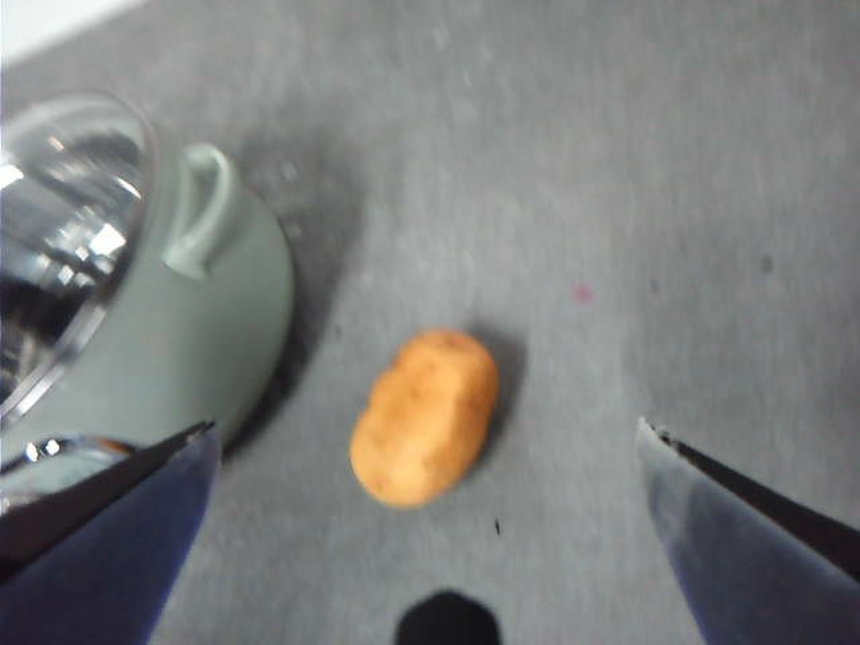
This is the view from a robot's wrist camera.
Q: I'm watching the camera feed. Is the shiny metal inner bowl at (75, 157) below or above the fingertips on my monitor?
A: above
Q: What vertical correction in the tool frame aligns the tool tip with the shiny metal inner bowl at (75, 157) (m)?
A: up 0.028 metres
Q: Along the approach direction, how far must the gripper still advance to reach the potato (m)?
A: approx. 0.128 metres
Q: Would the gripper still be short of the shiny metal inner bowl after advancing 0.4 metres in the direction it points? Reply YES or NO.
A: NO
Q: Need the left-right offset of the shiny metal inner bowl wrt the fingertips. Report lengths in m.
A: left 0.239 metres
